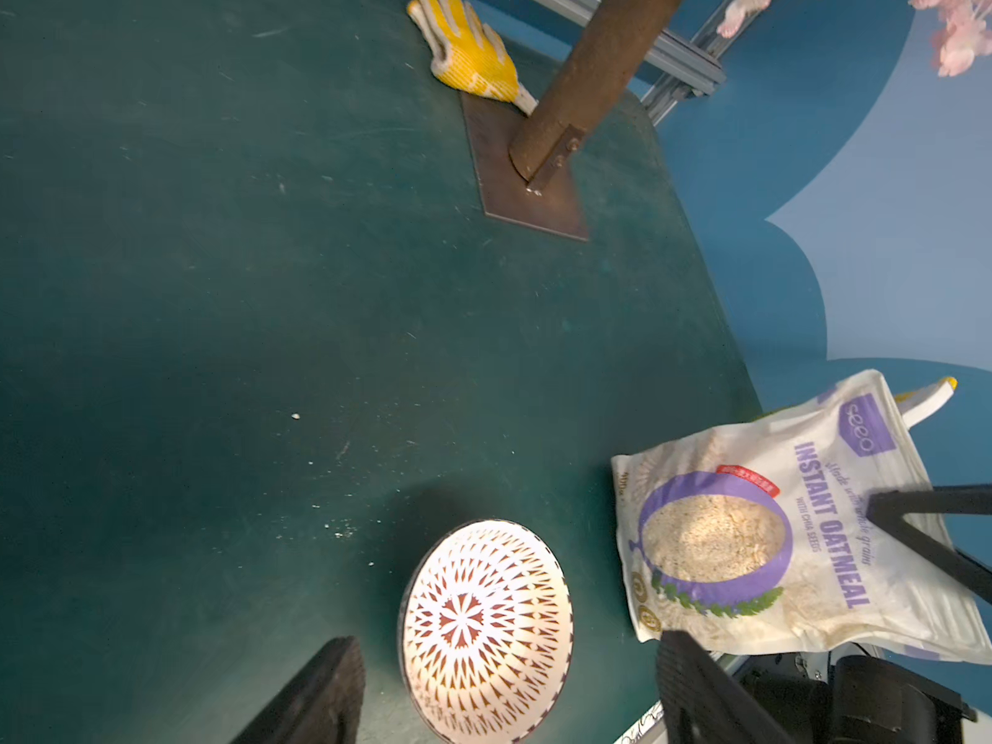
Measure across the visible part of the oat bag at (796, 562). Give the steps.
Physical size ≈ 18.3 cm
Edge pixels: (632, 619), (885, 532)
Size in the image = √((885 − 632)² + (619 − 532)²) = 268 px
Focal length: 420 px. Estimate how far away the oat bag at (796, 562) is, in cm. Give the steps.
Depth = focal length × physical size ÷ size in the image = 420 × 18.3 ÷ 268 = 28.7 cm
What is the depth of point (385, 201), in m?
0.343
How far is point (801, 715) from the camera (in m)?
0.355
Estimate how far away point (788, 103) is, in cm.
55.4
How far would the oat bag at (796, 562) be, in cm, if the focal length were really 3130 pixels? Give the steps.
Depth = focal length × physical size ÷ size in the image = 3130 × 18.3 ÷ 268 = 213.7 cm
